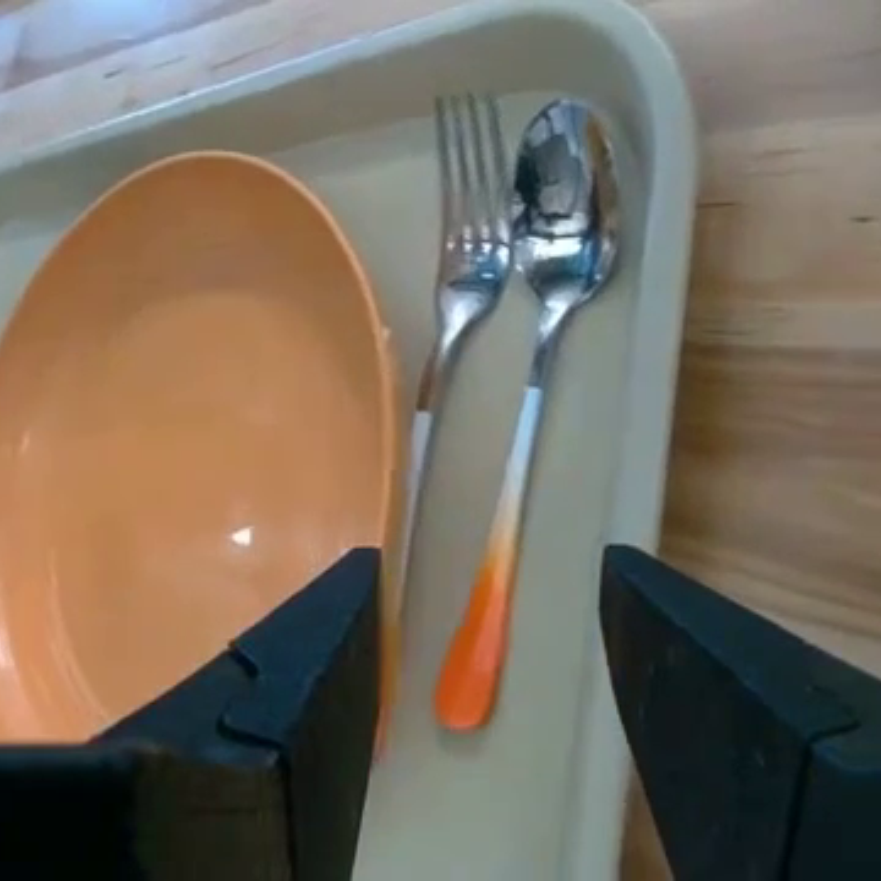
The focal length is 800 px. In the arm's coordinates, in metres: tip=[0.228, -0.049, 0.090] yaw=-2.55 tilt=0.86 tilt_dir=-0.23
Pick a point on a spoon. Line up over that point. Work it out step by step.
Spoon: pixel (556, 197)
Where the gripper would land: (737, 599)
Gap right in the image ≈ -0.040 m
Gap up in the image ≈ 0.117 m
Image right, in the arm's axes = (cos(yaw), sin(yaw)) = (cos(-2.55), sin(-2.55)) = (-0.830, -0.558)
Image up, in the arm's axes = (-sin(yaw), cos(yaw)) = (0.558, -0.830)
Move = gap right · image right + gap up · image up = -0.040 · (-0.830, -0.558) + 0.117 · (0.558, -0.830) = (0.098, -0.075) m
Goal = tip + move = (0.228, -0.049) + (0.098, -0.075) = (0.326, -0.124) m
Length of the move = √(0.098² + (-0.075)²) = 0.123 m
Lined up before moving (within 0.02 m)? 0.123 ≥ 0.02, so no
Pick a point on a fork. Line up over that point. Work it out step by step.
Fork: pixel (461, 245)
Where the gripper would land: (737, 599)
Gap right in the image ≈ -0.076 m
Gap up in the image ≈ 0.113 m
Image right, in the arm's axes = (cos(yaw), sin(yaw)) = (cos(-2.55), sin(-2.55)) = (-0.830, -0.558)
Image up, in the arm's axes = (-sin(yaw), cos(yaw)) = (0.558, -0.830)
Move = gap right · image right + gap up · image up = -0.076 · (-0.830, -0.558) + 0.113 · (0.558, -0.830) = (0.126, -0.051) m
Goal = tip + move = (0.228, -0.049) + (0.126, -0.051) = (0.354, -0.100) m
Length of the move = √(0.126² + (-0.051)²) = 0.136 m
Lined up before moving (within 0.02 m)? 0.136 ≥ 0.02, so no
